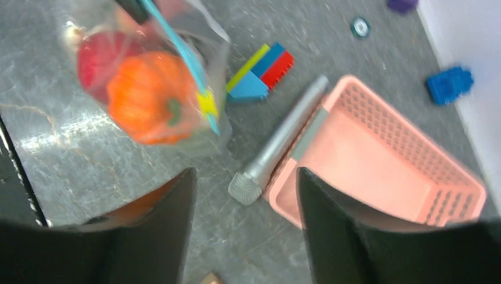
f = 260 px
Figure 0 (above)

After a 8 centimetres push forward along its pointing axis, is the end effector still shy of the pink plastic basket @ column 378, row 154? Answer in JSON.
{"estimate": true}
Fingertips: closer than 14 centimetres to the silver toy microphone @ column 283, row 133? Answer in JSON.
{"estimate": false}
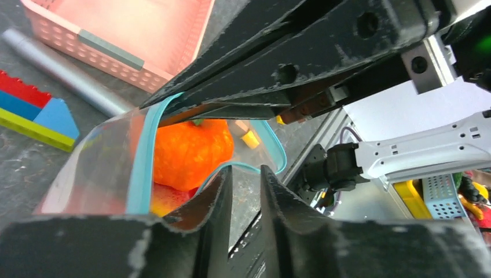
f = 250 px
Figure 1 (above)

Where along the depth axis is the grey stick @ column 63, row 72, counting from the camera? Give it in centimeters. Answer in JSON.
{"estimate_cm": 33.4}
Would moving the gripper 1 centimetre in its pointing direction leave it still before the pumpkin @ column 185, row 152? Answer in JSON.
{"estimate": true}
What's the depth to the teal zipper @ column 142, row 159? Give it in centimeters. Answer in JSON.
{"estimate_cm": 10.0}
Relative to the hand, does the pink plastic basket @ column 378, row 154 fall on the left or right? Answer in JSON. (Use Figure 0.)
{"estimate": "right"}
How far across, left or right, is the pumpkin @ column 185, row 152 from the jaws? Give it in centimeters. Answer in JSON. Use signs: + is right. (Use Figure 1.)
{"right_cm": -4.2}
